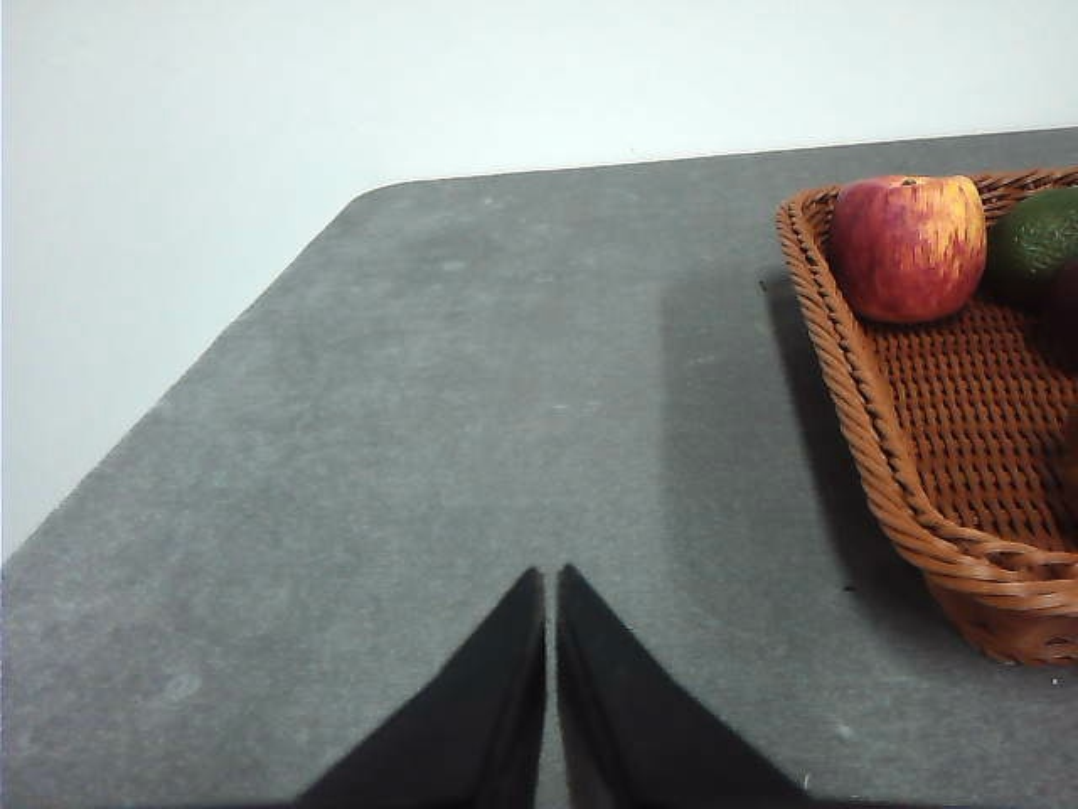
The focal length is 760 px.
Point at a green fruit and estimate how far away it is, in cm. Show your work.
Pixel: (1035, 236)
Opposite edges: (1030, 198), (1030, 307)
Apparent size = 307 − 198 = 109 px
True size ≈ 5.2 cm
Depth = focal length × true size ÷ apparent size = 760 × 5.2 ÷ 109 = 36.3 cm
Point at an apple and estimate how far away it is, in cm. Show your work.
Pixel: (907, 235)
Opposite edges: (907, 176), (907, 322)
Apparent size = 322 − 176 = 146 px
True size ≈ 6.7 cm
Depth = focal length × true size ÷ apparent size = 760 × 6.7 ÷ 146 = 34.9 cm
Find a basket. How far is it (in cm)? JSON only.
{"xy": [952, 405], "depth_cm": 32.4}
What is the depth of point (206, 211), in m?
0.77
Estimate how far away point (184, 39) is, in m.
0.70
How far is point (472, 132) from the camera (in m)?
0.70
